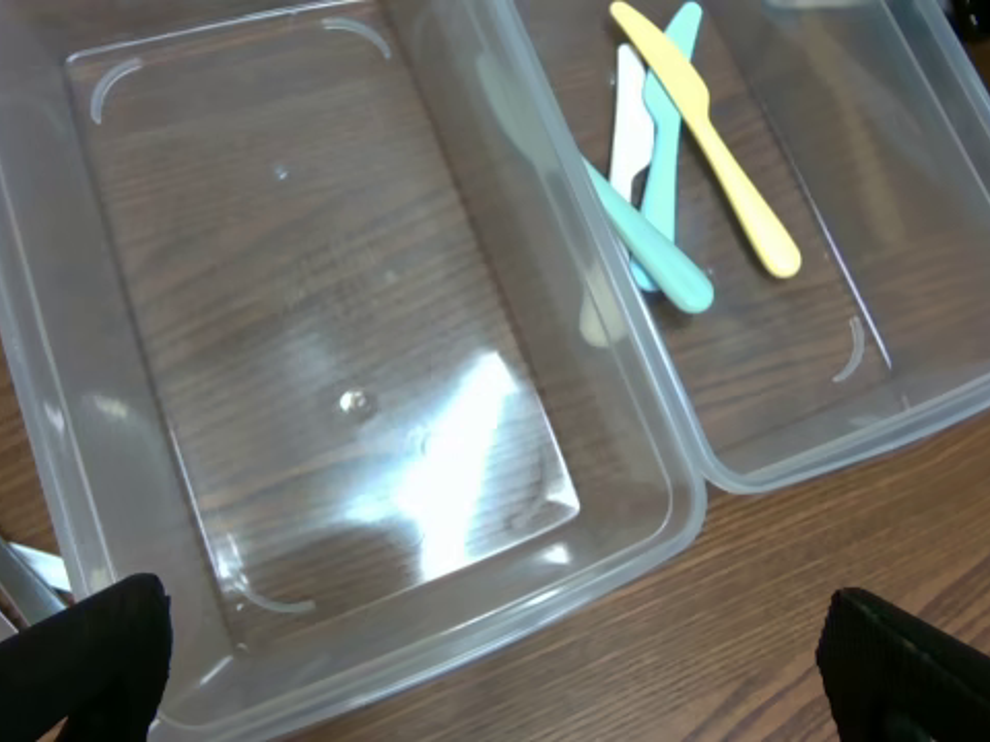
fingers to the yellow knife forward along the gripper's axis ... 10.6 inches
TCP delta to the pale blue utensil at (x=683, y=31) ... right: 4.0 inches; up: 3.1 inches; forward: 13.5 inches
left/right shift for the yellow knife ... right: 5.4 inches
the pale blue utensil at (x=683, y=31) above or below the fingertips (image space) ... above
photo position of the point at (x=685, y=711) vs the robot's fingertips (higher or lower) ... lower
